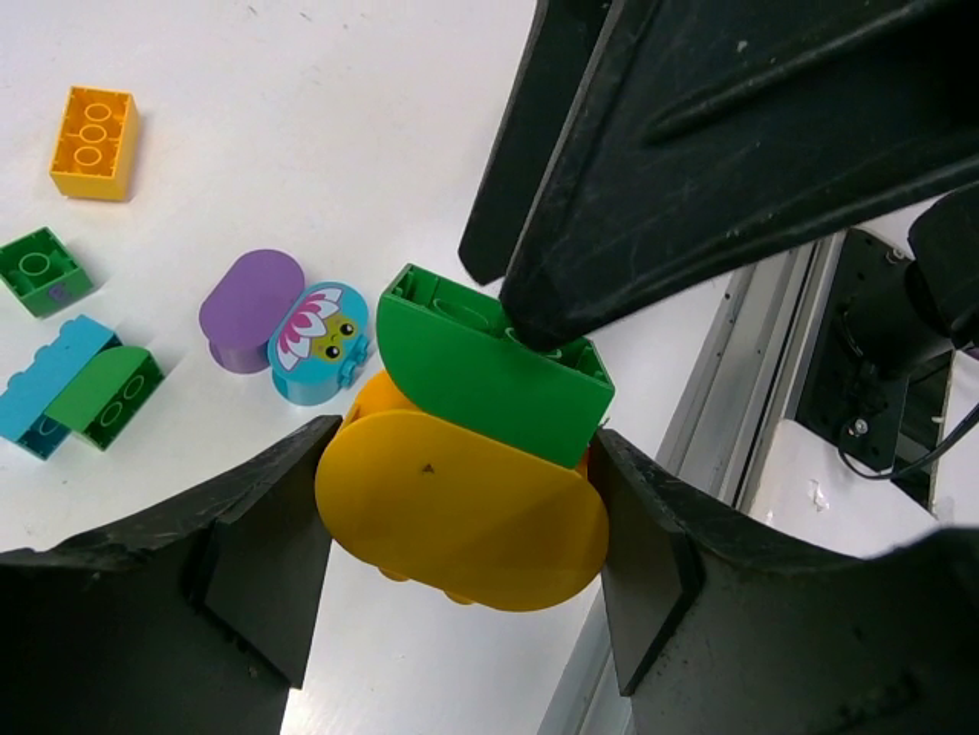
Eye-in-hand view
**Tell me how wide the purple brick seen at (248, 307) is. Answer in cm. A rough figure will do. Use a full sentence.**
The width across the purple brick seen at (248, 307) works out to 4 centimeters.

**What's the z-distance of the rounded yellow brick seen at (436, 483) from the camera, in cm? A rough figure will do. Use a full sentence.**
From the lens, the rounded yellow brick seen at (436, 483) is about 12 centimeters away.

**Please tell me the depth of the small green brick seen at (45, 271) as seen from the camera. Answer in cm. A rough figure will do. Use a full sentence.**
The distance from the camera to the small green brick seen at (45, 271) is 30 centimeters.

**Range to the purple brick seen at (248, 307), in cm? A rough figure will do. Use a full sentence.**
In camera coordinates, the purple brick seen at (248, 307) has a depth of 31 centimeters.

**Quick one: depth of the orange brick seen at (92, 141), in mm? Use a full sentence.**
Along the camera's viewing axis, the orange brick seen at (92, 141) is 333 millimeters out.

